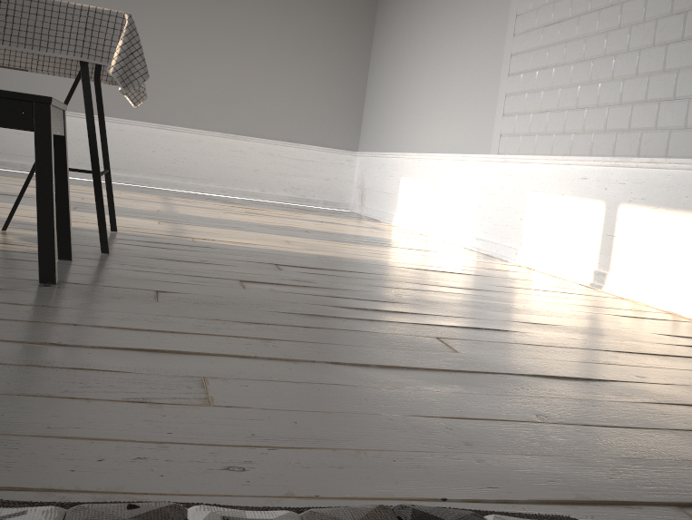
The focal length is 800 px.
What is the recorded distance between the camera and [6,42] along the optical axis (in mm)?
2448

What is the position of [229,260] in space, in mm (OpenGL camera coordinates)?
(-423, 2, -2927)

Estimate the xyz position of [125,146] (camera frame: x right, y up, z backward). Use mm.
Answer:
(-2058, 1060, -7478)

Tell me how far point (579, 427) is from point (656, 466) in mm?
173

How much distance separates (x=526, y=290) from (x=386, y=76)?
178 inches

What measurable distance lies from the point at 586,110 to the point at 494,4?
155 cm

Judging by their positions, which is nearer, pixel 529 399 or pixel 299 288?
pixel 529 399

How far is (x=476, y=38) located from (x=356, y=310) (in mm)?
3589

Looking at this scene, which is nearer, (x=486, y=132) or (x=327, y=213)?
(x=486, y=132)

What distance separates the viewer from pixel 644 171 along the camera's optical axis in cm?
336

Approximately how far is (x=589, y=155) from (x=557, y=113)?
1.37 ft

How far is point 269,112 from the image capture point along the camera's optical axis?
7760 millimetres

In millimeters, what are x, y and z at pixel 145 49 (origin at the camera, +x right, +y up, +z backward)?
(-1877, 1967, -7404)

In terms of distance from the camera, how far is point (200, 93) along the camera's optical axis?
7.58 m

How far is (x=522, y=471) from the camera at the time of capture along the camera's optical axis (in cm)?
109

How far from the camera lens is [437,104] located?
5.91 metres

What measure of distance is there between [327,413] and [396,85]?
6000 mm

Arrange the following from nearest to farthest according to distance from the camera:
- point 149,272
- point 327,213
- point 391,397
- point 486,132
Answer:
point 391,397 → point 149,272 → point 486,132 → point 327,213

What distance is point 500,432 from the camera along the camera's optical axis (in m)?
1.26

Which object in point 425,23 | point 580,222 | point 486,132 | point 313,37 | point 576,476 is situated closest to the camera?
point 576,476

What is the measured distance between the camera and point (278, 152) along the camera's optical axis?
7828 millimetres

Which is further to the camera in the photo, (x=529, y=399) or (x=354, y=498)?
(x=529, y=399)

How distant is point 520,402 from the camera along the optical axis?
1.46 m
